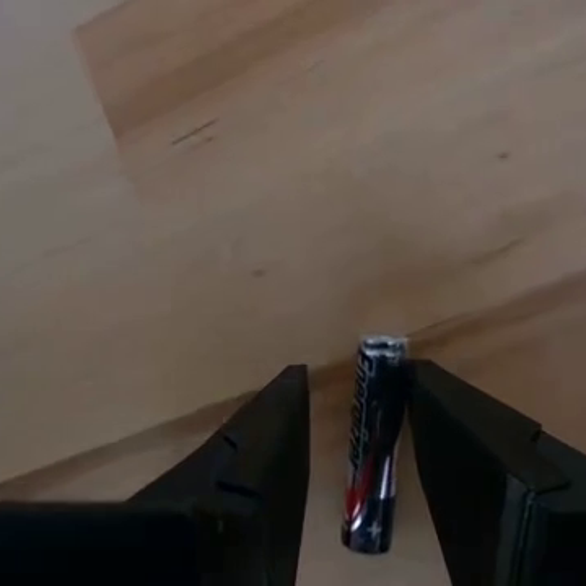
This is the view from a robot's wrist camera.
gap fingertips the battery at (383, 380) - 0.7 cm
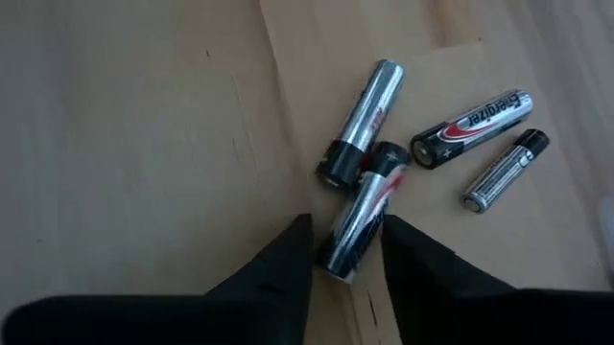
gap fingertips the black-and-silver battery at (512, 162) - 7.2 cm
